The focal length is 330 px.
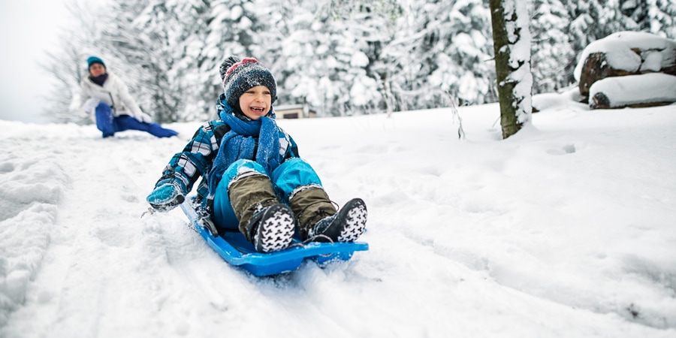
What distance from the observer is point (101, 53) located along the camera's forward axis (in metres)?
15.1

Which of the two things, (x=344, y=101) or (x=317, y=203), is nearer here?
(x=317, y=203)

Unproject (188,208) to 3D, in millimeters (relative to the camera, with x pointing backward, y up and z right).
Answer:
(-1808, -214, -812)

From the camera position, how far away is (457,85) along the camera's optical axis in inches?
455

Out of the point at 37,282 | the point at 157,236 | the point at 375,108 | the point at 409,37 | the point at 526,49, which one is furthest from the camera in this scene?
the point at 375,108

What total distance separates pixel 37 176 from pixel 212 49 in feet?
38.2

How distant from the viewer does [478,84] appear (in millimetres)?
11586

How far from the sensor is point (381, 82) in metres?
13.8

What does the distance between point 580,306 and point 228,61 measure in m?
2.26

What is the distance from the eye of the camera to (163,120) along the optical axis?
634 inches

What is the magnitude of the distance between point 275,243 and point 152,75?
1725 cm

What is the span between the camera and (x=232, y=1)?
12531mm

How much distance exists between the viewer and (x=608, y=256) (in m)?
1.34

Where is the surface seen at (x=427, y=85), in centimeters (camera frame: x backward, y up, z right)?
(-1241, 312, 331)

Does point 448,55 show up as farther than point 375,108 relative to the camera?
No

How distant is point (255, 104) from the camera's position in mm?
1872

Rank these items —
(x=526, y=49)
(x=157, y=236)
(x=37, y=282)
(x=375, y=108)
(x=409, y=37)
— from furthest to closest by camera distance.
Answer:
1. (x=375, y=108)
2. (x=409, y=37)
3. (x=526, y=49)
4. (x=157, y=236)
5. (x=37, y=282)

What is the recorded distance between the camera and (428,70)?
1228 cm

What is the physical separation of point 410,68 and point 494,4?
32.2 ft

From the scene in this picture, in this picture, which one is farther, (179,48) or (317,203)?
(179,48)

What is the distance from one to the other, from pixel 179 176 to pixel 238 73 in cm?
68

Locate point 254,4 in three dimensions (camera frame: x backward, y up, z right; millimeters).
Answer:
(-12898, 6347, -3239)

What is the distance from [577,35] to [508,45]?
15.3m
